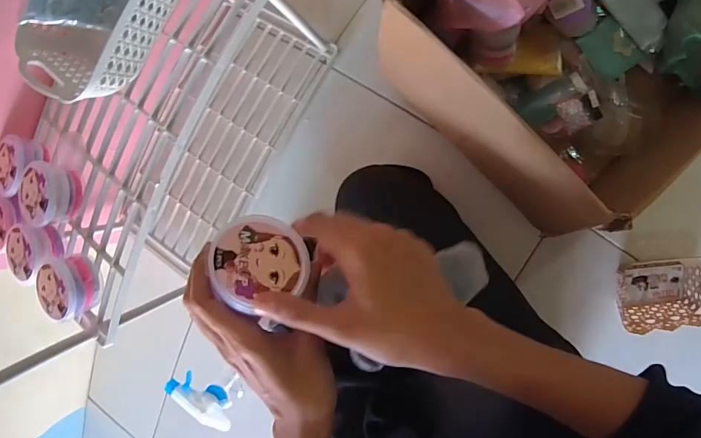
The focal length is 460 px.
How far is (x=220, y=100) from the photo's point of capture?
66.3 cm

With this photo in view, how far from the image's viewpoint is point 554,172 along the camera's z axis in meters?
0.41

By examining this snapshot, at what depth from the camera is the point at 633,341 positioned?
22.48 inches

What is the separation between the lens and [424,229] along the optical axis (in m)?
0.50

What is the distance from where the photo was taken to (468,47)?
53.0 cm

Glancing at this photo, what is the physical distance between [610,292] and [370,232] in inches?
18.71

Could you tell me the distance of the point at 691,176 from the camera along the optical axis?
0.54 metres

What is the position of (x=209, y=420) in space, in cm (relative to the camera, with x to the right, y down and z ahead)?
(-19.0, 24.4, 52.1)

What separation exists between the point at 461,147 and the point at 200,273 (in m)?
0.36

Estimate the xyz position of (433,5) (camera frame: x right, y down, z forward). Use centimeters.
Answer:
(8.5, -24.7, 48.5)

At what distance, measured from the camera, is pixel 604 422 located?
24.3 cm

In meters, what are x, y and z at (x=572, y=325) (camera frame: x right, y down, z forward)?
(0.311, 0.154, 0.584)

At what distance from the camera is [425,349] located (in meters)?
0.25

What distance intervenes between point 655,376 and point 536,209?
0.25 meters

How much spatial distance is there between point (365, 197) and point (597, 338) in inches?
15.46

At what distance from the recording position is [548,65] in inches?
19.95

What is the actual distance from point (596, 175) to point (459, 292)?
1.138 ft

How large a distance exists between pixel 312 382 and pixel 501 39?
42.4cm
